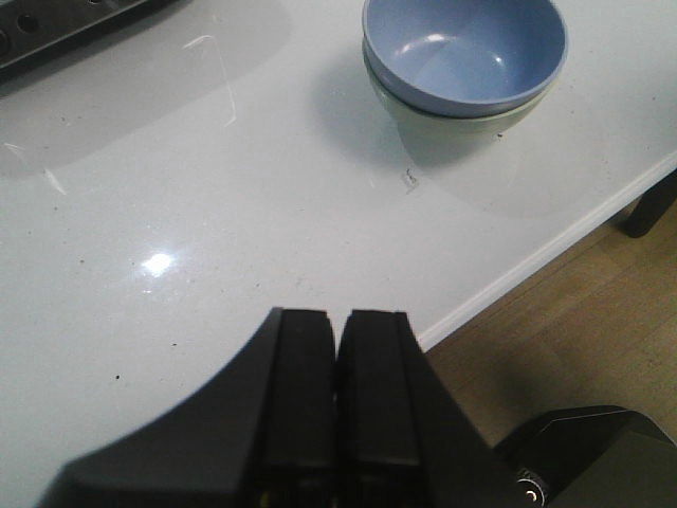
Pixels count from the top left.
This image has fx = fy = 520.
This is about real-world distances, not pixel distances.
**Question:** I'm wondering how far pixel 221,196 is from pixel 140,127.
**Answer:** About 9.5 centimeters.

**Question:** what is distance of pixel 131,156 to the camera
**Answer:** About 39.2 centimeters.

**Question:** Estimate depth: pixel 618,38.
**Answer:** About 41.9 centimeters.

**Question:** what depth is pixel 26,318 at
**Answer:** About 33.9 centimeters.

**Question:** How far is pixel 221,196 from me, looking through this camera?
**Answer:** About 37.3 centimeters.

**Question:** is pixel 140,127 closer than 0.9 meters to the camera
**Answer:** Yes.

